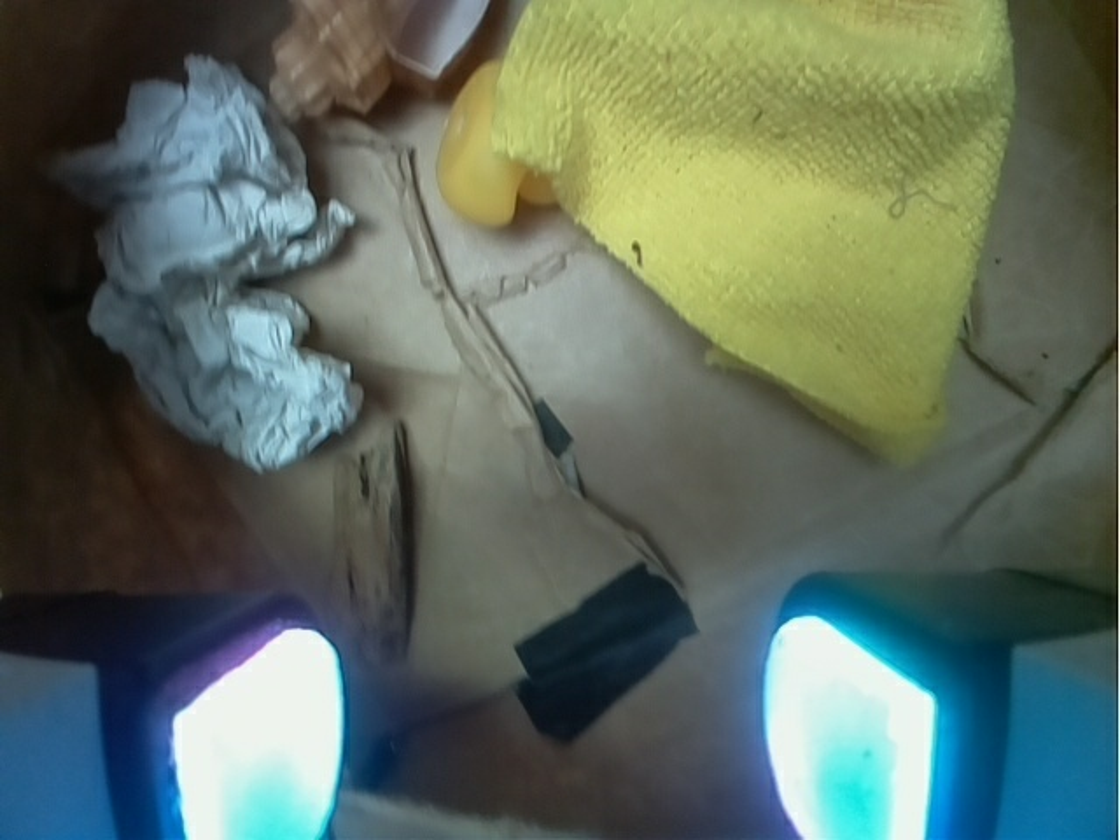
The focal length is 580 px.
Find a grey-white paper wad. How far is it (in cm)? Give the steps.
Pixel: (203, 196)
Endpoints: (118, 132), (340, 429)
Size in pixels = √((340 − 118)² + (429 − 132)²) = 371 px
Physical size ≈ 7.6 cm
Depth = focal length × physical size ÷ size in pixels = 580 × 7.6 ÷ 371 = 11.9 cm
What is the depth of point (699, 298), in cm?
11.8
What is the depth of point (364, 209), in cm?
14.5
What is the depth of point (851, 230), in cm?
11.3
